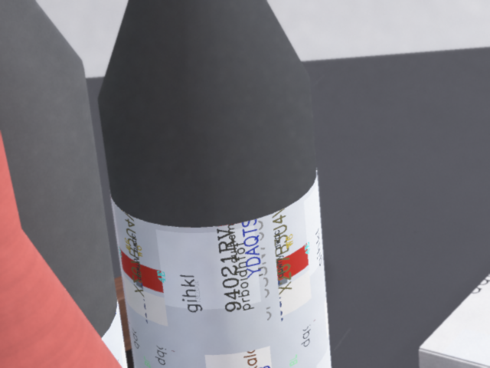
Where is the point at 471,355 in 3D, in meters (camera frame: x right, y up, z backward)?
(0.103, -0.078, -0.684)

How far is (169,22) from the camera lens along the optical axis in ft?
1.646

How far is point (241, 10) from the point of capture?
1.659 feet

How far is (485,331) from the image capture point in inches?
27.61

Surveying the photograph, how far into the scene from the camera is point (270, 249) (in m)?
0.527

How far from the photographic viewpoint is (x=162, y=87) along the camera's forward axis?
19.83 inches

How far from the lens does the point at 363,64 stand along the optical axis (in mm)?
1045

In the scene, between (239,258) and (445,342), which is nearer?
(239,258)

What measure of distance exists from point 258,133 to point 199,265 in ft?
0.173

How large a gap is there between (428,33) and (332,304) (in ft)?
1.256

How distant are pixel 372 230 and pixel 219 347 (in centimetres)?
29.9

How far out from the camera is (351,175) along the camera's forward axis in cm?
88.9

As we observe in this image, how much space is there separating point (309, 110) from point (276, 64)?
0.026m

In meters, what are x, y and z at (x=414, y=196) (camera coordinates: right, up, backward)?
(0.097, -0.007, -0.857)

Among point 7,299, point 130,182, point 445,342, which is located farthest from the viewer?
point 445,342

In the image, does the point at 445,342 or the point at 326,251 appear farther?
the point at 326,251

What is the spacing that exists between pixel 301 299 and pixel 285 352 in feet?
0.067

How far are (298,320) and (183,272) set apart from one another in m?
0.049

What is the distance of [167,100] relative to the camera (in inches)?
19.81

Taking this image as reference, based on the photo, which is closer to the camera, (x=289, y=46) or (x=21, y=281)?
(x=21, y=281)

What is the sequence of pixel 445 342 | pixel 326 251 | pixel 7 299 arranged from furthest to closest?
pixel 326 251
pixel 445 342
pixel 7 299

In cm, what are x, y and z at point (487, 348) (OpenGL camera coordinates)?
(11.1, -7.5, -68.8)

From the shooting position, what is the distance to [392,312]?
74.5cm
